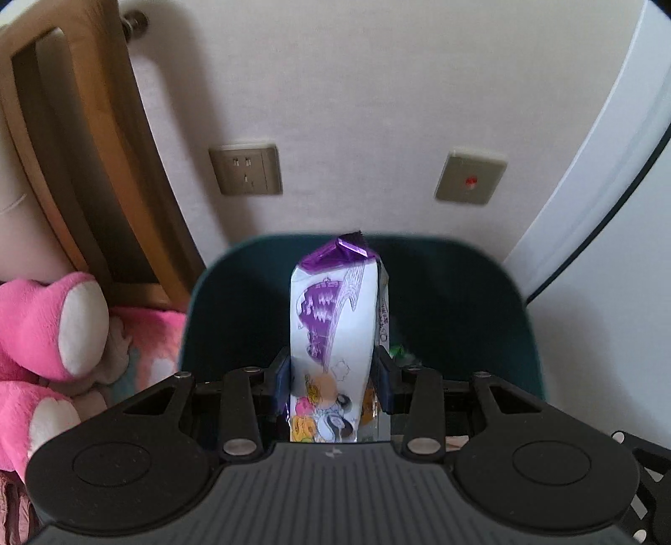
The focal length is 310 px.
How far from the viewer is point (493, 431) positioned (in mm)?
61

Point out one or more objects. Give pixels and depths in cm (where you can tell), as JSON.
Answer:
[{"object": "open dark teal trash bin", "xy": [495, 293], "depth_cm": 20.0}, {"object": "switch plate", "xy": [469, 177], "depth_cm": 35.7}, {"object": "pink plush toy", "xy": [46, 326]}, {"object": "wall socket", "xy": [248, 170], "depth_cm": 35.4}]

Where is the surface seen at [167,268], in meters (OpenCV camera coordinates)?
(-0.192, -0.014, 0.330)

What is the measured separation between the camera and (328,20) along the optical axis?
0.658 ft

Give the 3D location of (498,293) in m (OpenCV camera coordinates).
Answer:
(0.118, 0.009, 0.197)

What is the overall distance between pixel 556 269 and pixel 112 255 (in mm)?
719

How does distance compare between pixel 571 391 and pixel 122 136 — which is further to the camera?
pixel 571 391

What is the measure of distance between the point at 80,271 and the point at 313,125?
0.382m

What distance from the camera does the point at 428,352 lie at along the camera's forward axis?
300 mm

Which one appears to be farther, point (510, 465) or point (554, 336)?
point (554, 336)

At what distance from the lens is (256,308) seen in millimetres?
233

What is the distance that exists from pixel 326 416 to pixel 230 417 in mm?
60

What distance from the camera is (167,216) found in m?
0.288

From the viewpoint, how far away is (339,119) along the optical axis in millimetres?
297

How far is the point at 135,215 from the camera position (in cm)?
26.4

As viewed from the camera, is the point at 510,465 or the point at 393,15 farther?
the point at 393,15

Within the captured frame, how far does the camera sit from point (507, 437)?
58 mm

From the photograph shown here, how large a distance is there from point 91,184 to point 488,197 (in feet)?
1.735
